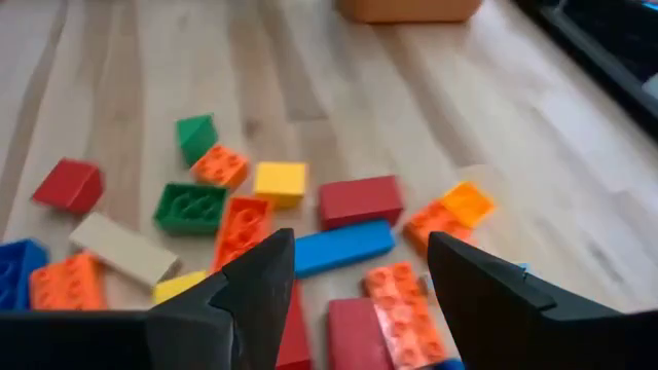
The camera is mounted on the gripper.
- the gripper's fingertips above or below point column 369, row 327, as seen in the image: above
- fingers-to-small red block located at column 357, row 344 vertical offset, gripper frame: 9cm down
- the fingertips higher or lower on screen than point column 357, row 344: higher
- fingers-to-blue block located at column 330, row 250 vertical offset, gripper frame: 7cm down
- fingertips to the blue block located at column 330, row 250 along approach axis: 11cm
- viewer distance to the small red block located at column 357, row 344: 19cm
